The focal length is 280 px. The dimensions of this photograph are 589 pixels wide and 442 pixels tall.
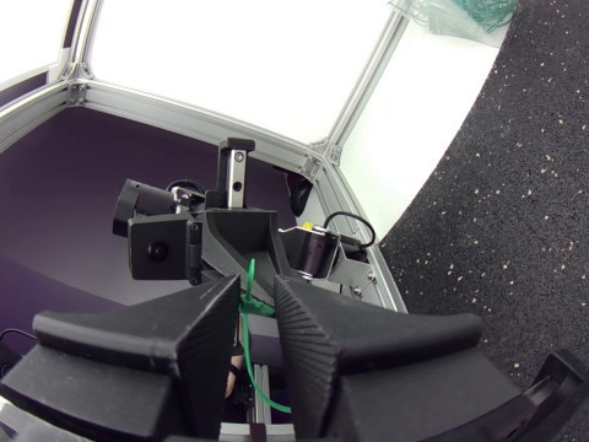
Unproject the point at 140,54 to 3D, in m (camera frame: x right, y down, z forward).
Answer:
(-0.383, -0.427, 0.540)

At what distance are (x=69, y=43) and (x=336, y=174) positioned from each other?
0.787 meters

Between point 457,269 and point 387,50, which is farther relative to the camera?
point 387,50

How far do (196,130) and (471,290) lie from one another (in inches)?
26.85

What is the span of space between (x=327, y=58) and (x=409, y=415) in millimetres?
750

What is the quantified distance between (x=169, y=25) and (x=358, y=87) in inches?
20.09

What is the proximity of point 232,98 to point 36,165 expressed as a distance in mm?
1655

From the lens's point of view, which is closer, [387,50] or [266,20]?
[266,20]

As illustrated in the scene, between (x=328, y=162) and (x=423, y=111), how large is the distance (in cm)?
31.3

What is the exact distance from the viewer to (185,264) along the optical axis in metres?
0.193

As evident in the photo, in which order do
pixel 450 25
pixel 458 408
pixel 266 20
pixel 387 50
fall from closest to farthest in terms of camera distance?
pixel 458 408 → pixel 450 25 → pixel 266 20 → pixel 387 50

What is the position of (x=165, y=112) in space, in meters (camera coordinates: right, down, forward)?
(-0.324, -0.277, 0.616)

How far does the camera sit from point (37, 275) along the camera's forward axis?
0.957 m

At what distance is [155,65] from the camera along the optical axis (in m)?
0.569

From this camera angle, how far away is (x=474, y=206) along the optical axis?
1.056 ft

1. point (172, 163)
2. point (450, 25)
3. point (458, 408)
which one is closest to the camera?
point (458, 408)

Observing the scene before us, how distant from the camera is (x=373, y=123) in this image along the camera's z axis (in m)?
0.627

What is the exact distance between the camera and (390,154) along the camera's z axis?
1.779 feet

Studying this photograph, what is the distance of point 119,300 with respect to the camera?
115.1cm

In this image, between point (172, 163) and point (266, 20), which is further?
point (172, 163)

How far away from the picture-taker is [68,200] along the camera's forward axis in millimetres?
1277

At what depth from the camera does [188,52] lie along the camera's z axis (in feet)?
1.861

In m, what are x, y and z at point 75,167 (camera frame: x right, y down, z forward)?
(-1.480, -0.352, 1.446)
